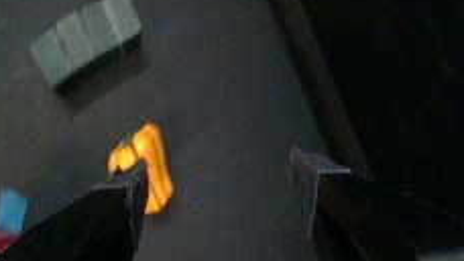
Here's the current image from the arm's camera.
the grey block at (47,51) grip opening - 2.1 cm.
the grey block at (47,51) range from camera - 27.1 cm.
